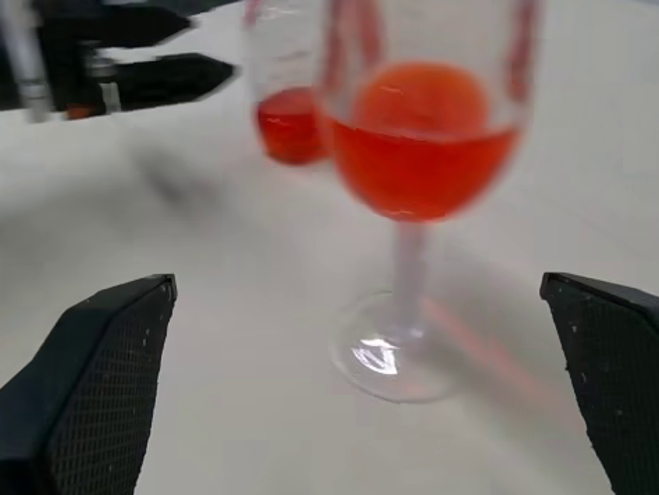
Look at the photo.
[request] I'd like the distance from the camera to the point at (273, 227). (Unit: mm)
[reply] ~340 mm
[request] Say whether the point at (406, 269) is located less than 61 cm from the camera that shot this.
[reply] yes
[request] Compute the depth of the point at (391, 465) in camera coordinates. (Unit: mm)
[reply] ~223 mm
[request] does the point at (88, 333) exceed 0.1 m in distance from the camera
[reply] no
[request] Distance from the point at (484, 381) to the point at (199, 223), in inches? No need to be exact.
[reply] ~8 in
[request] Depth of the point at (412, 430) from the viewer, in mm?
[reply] ~234 mm
